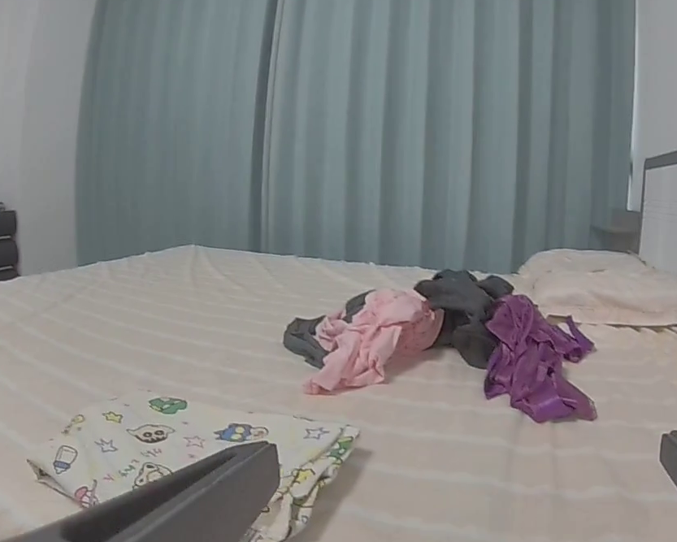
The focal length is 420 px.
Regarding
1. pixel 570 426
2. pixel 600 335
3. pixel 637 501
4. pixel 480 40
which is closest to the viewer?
pixel 637 501

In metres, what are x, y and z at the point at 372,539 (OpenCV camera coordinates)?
(0.019, 0.236, 0.343)

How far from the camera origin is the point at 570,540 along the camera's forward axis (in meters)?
0.299

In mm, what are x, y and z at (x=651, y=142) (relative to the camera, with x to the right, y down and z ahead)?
(1104, -462, 1187)

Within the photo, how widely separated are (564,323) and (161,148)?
2322 millimetres

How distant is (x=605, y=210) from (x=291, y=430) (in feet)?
5.587

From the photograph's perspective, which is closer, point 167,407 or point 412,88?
point 167,407

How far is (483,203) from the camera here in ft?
5.686

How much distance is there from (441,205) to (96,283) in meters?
1.355

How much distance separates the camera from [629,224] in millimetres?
1361

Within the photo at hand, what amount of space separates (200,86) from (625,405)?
7.893 ft

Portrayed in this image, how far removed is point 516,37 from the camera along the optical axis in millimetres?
1551

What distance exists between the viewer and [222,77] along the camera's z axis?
2.155 metres

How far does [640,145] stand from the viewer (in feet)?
4.307

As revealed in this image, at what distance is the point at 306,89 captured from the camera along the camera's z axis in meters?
1.981

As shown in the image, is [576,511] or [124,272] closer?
[576,511]

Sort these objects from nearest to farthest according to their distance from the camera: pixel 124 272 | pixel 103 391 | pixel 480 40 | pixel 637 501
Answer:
pixel 637 501 < pixel 103 391 < pixel 124 272 < pixel 480 40

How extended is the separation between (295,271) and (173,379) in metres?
0.875

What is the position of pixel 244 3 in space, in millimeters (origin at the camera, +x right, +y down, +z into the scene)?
(-575, -1401, 2056)

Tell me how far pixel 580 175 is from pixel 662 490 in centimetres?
159.8

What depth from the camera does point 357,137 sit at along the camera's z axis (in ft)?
6.295

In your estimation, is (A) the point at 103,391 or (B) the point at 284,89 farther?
(B) the point at 284,89

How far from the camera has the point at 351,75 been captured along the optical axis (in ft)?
6.180
